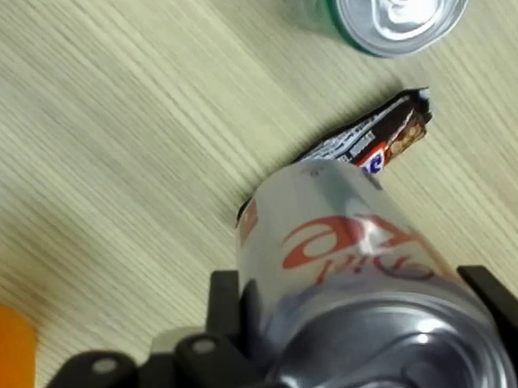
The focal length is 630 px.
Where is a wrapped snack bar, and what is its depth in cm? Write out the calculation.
Location: (377, 137)
Endpoints: (359, 119), (386, 164)
Span in pixels = √((386 − 359)² + (164 − 119)²) = 52 px
Physical span ≈ 3.0 cm
Distance from the camera = focal length × physical span / span in pixels = 630 × 3.0 / 52 = 36.3 cm
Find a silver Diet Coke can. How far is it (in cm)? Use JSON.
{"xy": [357, 253], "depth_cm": 14.1}
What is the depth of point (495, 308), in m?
0.142
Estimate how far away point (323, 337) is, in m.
0.128
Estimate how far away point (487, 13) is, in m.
0.354
